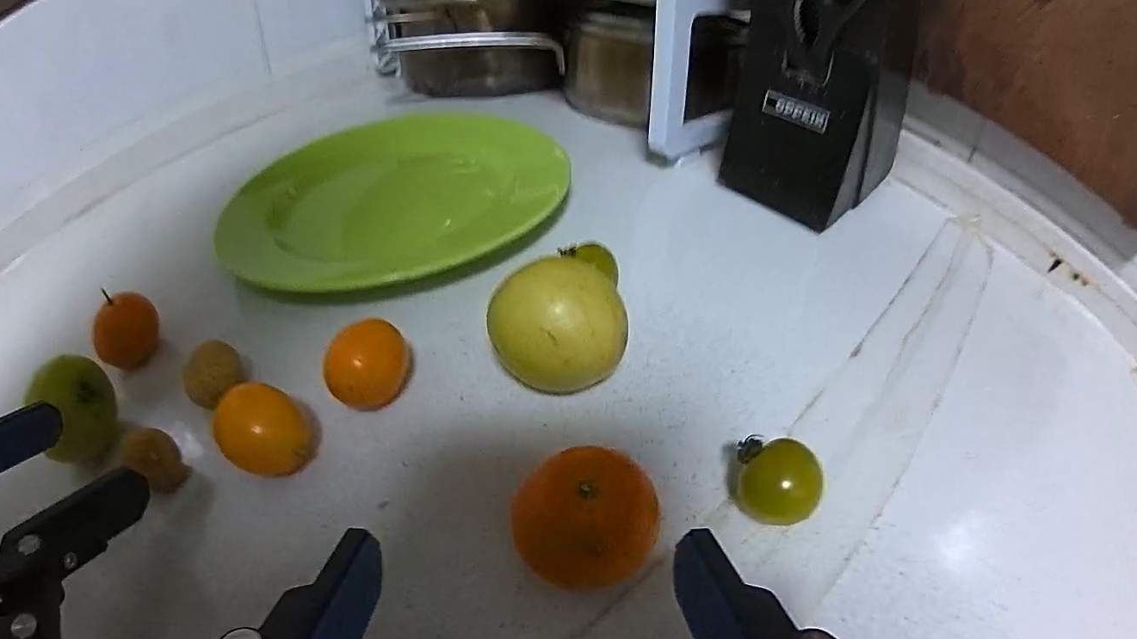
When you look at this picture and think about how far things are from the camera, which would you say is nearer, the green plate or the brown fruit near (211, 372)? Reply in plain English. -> The brown fruit is nearer the lens.
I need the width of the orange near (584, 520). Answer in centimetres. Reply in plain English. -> I'd estimate 4 centimeters.
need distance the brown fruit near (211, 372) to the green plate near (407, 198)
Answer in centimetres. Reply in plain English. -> ~17 centimeters
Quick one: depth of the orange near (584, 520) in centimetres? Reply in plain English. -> About 13 centimeters from the camera.
